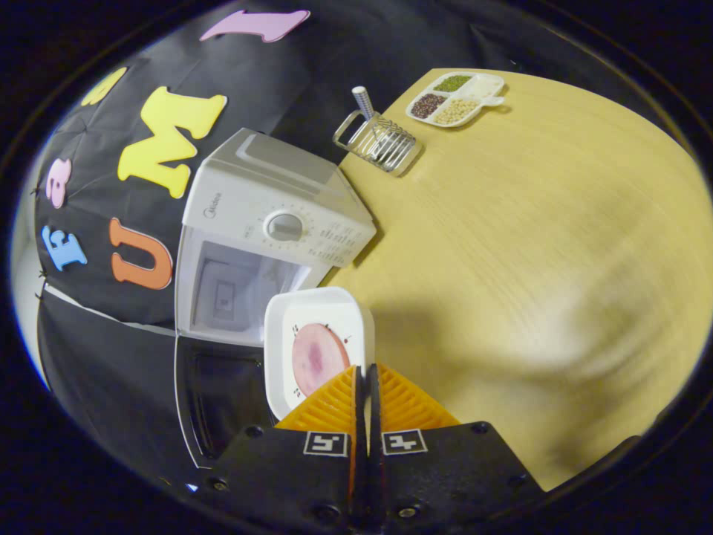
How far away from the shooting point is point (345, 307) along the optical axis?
18.3 cm

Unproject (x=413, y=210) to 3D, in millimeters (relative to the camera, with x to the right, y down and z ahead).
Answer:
(74, -85, 297)

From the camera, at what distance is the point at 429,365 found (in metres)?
0.217

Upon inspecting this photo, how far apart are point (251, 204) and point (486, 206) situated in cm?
24.7

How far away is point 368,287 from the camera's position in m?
0.328

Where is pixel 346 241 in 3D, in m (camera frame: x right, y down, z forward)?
(-0.013, -0.038, 0.311)

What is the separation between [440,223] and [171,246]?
2.462 ft

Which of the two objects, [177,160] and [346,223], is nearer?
[346,223]

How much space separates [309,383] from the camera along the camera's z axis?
0.611ft

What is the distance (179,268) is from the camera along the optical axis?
281mm

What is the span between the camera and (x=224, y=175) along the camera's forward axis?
0.194m

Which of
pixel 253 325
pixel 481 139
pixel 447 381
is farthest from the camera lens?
pixel 253 325

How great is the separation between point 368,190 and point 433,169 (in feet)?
0.455

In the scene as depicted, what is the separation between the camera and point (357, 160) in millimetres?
462

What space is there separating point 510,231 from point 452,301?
9.7cm

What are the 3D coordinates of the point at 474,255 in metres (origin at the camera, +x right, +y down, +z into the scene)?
(0.116, -0.014, 0.214)

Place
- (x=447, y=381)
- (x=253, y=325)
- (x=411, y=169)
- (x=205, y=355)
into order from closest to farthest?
(x=447, y=381)
(x=411, y=169)
(x=205, y=355)
(x=253, y=325)

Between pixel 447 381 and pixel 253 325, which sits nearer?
pixel 447 381

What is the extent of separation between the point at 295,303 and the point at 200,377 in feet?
1.135

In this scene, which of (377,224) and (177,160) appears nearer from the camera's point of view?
(377,224)

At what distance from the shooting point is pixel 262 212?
0.791ft

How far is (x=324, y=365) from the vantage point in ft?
0.585

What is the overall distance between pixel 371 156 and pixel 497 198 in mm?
216
